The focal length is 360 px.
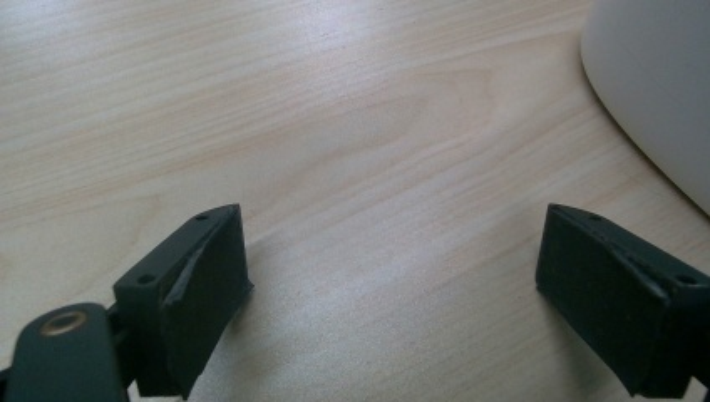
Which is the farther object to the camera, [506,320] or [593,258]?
[506,320]

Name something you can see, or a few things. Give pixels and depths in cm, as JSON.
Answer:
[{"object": "bin wall", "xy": [653, 82], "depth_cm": 12.5}]

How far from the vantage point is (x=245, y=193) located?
0.129m

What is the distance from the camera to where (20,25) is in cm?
16.7

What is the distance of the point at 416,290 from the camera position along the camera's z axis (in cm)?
11.4

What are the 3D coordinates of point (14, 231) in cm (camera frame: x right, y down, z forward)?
(-11.6, 1.0, 12.3)

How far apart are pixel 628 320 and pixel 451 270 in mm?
53

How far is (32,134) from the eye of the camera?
0.140 metres

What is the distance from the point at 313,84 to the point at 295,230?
0.064 metres

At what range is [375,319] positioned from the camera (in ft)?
0.362

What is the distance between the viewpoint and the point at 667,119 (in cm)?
12.4

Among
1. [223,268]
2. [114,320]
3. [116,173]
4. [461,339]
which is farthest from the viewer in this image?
[116,173]

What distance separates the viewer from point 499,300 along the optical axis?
112mm

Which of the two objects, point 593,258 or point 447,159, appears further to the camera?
point 447,159

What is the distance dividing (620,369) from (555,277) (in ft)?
0.077

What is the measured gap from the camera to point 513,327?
0.109 m

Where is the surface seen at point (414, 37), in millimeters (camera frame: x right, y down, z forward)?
(26, -72, 160)

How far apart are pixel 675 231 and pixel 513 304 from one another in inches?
2.51
